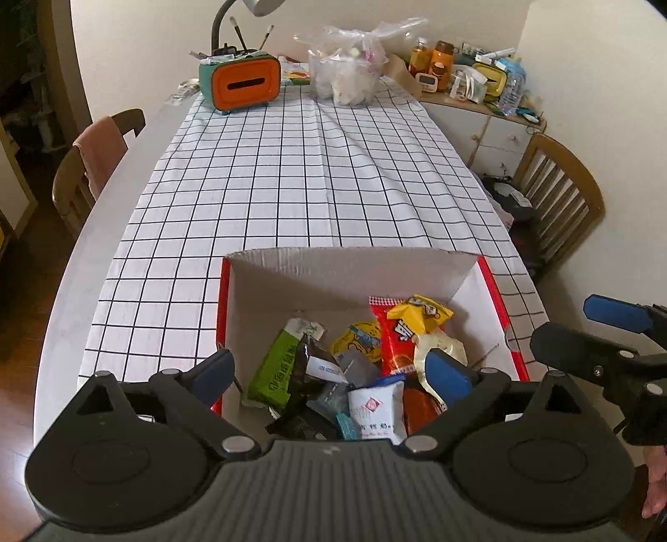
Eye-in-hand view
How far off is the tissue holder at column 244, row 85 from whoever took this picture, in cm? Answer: Approx. 64.5 cm.
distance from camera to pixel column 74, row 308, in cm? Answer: Approx. 33.8 cm.
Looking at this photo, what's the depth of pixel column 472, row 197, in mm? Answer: Approx. 567 mm.
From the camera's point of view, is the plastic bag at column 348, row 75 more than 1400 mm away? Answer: No.
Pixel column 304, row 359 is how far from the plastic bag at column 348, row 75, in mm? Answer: Approx. 721 mm.
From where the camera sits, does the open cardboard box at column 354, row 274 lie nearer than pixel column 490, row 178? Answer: Yes.
